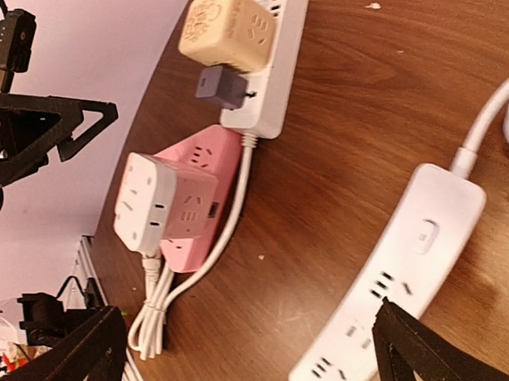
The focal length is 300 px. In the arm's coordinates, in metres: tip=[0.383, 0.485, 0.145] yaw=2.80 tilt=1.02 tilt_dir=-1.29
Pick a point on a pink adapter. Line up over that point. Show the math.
Pink adapter: at (212, 151)
Where the gripper would land: (363, 297)
Error right in the image ≈ -0.125 m
Error up in the image ≈ 0.125 m
Image right, in the arm's axes = (cos(yaw), sin(yaw)) = (cos(2.80), sin(2.80)) = (-0.942, 0.335)
Image up, in the arm's axes = (-sin(yaw), cos(yaw)) = (-0.335, -0.942)
Move = error right × image right + error up × image up = -0.125 × (-0.942, 0.335) + 0.125 × (-0.335, -0.942) = (0.076, -0.160) m
Goal = tip + move = (0.383, 0.485) + (0.076, -0.160) = (0.459, 0.325) m
Length of the move = √(0.076² + (-0.160)²) = 0.177 m
Lined up before moving (within 0.02 m)? 0.177 ≥ 0.02, so no
